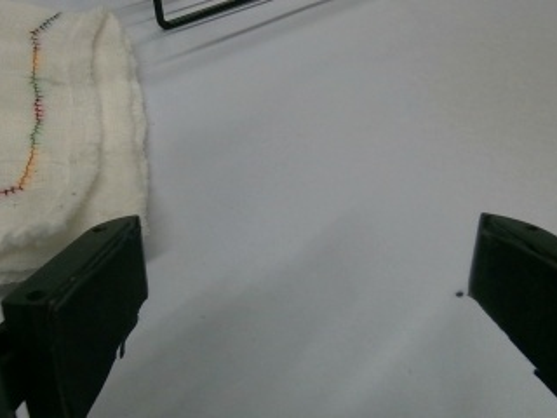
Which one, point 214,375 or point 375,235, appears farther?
point 375,235

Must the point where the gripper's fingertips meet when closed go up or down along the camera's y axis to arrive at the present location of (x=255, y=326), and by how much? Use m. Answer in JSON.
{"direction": "down", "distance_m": 0.033}

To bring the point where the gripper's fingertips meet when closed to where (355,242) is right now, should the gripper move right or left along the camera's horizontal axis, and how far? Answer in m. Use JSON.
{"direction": "right", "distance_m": 0.025}

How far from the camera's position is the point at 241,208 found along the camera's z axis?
0.513 feet

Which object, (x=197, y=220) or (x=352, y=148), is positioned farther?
(x=352, y=148)

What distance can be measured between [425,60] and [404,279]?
154 mm

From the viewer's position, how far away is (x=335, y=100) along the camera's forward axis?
0.665 feet

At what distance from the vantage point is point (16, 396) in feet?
0.20

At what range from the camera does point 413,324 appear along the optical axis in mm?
138

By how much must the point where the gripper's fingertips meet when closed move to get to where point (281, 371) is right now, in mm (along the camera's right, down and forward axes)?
(-6, 46, 9)

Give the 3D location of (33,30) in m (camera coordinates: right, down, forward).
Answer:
(-0.124, -0.090, 0.186)

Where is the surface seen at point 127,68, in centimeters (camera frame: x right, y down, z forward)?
(-7.7, -7.2, 19.0)

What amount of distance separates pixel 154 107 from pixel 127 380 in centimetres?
12.4

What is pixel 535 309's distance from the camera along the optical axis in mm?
75

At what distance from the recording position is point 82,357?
6.6cm

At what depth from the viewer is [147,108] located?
18.2 cm

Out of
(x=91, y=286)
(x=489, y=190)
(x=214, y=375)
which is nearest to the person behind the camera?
(x=91, y=286)

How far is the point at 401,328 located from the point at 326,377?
0.03 meters

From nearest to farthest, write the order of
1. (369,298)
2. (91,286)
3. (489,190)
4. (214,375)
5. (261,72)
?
1. (91,286)
2. (214,375)
3. (369,298)
4. (489,190)
5. (261,72)

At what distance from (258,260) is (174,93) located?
0.332 feet

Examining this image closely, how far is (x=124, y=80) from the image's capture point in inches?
7.31

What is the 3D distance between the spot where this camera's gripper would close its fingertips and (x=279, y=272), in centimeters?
3.4

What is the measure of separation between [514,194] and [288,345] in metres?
0.13

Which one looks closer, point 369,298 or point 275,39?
point 369,298

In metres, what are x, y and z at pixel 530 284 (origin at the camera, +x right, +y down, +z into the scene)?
(0.050, 0.015, 0.075)

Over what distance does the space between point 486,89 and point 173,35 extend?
18.6cm

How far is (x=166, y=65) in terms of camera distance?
0.20 meters
